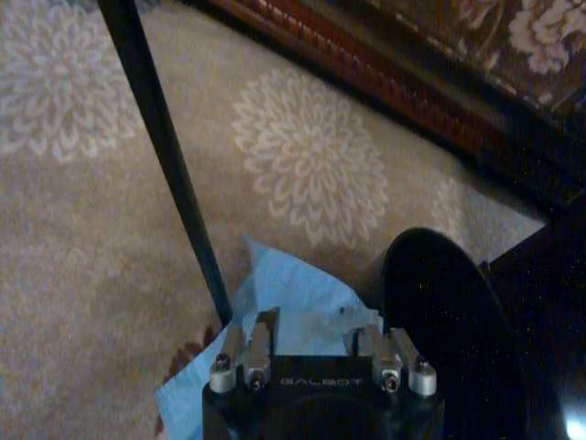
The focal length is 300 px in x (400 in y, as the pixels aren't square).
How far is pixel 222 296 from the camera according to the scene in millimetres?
440

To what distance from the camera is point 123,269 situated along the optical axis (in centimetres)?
47.5

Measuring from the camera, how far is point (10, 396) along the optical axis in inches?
14.40

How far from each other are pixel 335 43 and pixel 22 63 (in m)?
0.66

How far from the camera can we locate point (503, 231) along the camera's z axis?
40.17 inches

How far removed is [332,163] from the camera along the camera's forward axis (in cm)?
79.6

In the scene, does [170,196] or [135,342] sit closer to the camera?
[135,342]

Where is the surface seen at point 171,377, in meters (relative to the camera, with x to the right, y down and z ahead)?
(-0.189, 0.174, 0.443)

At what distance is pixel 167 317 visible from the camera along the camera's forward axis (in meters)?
0.47

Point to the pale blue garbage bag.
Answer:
(284,292)

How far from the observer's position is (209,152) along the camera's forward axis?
0.65 m

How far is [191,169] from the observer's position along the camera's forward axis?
0.61 m

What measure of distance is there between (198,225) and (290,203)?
14.44 inches

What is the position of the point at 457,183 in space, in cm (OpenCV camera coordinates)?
(54.9, -9.8, 102.0)

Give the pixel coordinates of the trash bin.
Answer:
(440, 313)

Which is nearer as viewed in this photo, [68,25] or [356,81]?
[68,25]

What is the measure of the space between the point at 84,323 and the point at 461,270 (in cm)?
55.2

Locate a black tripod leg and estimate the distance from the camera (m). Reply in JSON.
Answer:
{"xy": [169, 155], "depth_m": 0.269}

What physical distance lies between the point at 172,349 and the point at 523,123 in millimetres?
1054

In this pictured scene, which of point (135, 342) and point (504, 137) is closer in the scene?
point (135, 342)
